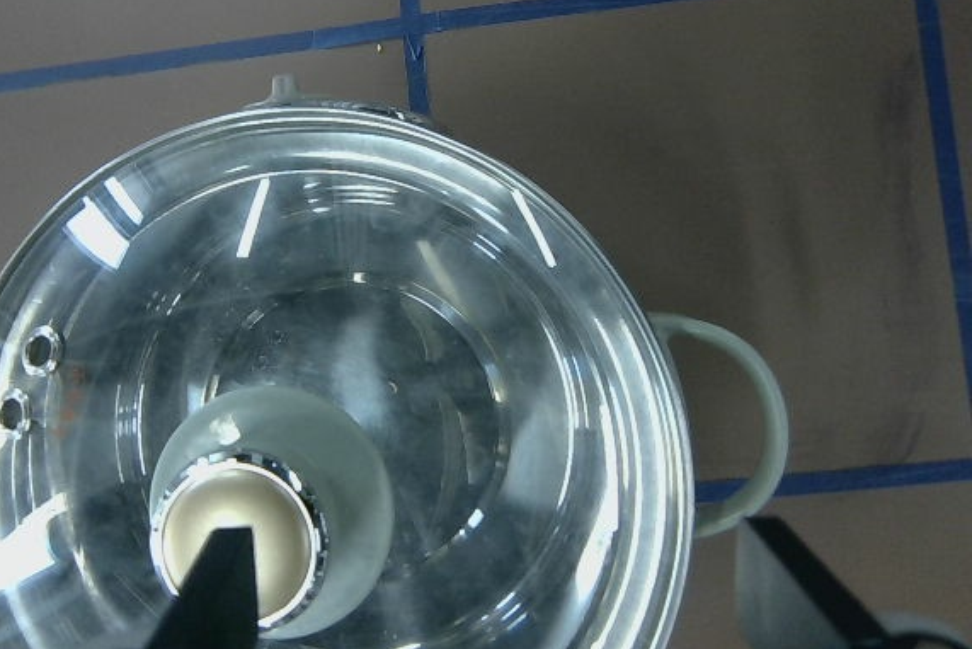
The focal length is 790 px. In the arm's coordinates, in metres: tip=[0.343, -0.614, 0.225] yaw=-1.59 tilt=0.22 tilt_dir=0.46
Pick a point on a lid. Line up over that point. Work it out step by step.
Lid: pixel (319, 278)
Spot straight below the gripper: (503, 431)
Offset right in the image ≈ -0.074 m
Offset up in the image ≈ 0.063 m
Image right, in the arm's axes = (cos(yaw), sin(yaw)) = (cos(-1.59), sin(-1.59)) = (-0.019, -1.000)
Image up, in the arm's axes = (-sin(yaw), cos(yaw)) = (1.000, -0.019)
Move = offset right * image right + offset up * image up = -0.074 * (-0.019, -1.000) + 0.063 * (1.000, -0.019) = (0.064, 0.073) m
New position = tip + move = (0.343, -0.614) + (0.064, 0.073) = (0.407, -0.541) m
Distance to move = sqrt(0.064^2 + 0.073^2) = 0.097 m
Lined up to begin with (within 0.02 m)? 0.097 >= 0.02, so no
